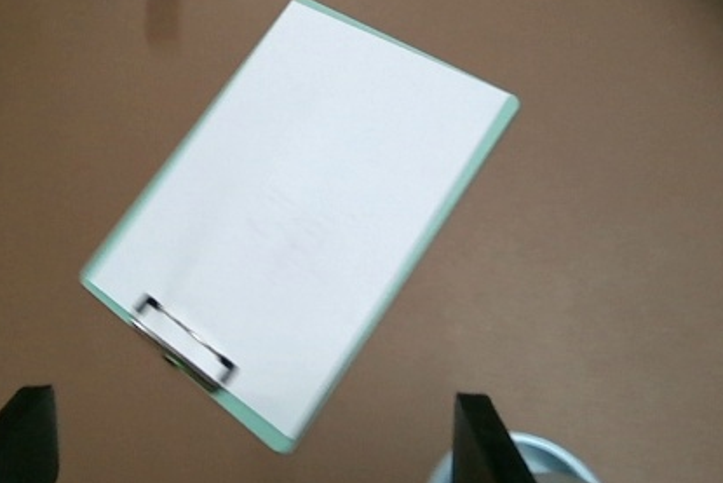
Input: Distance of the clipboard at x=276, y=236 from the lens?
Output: about 515 millimetres
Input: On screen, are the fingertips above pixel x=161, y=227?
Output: no
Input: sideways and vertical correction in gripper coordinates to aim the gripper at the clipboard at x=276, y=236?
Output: 9 millimetres left, 38 millimetres down
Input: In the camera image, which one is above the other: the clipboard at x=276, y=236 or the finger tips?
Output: the clipboard at x=276, y=236
